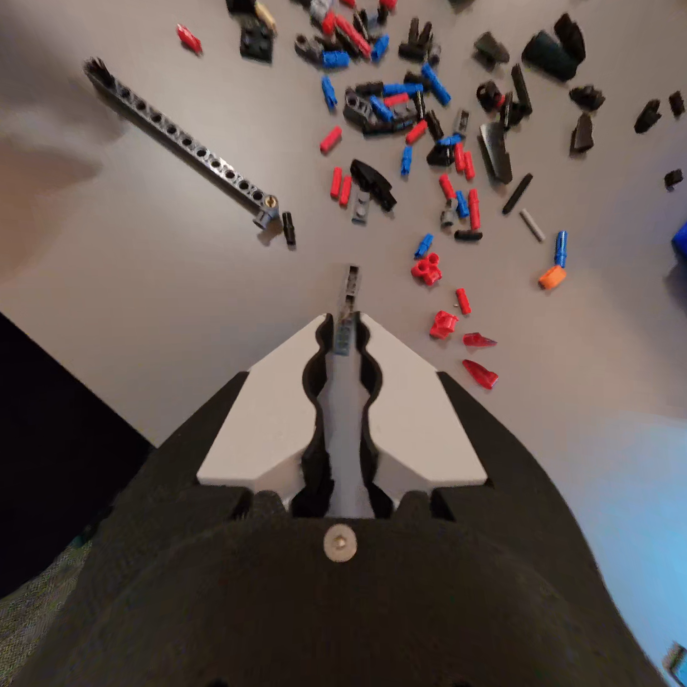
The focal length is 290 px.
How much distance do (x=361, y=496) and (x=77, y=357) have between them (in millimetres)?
154

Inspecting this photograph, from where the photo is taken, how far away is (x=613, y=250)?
19.8 cm

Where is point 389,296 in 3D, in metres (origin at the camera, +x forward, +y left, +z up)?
(0.164, -0.026, 0.027)

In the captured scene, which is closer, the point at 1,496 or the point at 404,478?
the point at 404,478

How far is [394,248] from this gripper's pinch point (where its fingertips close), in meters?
0.051

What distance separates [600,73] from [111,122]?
0.310 m

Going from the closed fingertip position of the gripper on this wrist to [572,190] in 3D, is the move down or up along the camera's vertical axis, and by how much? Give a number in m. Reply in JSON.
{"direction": "up", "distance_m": 0.088}

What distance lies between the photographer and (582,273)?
0.192 meters

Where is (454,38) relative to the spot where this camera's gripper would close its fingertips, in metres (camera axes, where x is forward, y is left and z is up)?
(0.027, -0.068, 0.175)

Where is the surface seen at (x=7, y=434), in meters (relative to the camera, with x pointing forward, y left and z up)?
(0.220, 0.257, -0.070)

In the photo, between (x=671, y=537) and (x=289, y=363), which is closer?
(x=289, y=363)

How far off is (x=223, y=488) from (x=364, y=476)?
0.353 feet

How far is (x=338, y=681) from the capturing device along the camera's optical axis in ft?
0.120

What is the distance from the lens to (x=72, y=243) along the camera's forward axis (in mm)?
133

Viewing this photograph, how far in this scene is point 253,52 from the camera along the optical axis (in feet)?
0.495

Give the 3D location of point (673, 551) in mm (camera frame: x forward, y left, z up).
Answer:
(194, -223, -141)

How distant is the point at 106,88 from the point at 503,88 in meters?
0.224

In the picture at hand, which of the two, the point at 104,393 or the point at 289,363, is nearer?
the point at 289,363

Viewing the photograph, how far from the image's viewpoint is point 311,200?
157 mm

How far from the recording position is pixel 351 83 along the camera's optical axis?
0.165m

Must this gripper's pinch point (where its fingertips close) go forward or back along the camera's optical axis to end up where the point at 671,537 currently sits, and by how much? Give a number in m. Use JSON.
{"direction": "forward", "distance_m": 0.042}

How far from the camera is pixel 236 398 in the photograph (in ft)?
0.272

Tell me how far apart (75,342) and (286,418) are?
122 millimetres

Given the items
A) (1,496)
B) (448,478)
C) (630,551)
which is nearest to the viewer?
(448,478)

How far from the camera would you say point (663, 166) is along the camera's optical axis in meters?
0.210

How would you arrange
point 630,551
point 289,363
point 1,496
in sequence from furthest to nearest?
point 1,496, point 630,551, point 289,363

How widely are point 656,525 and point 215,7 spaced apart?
0.408 m
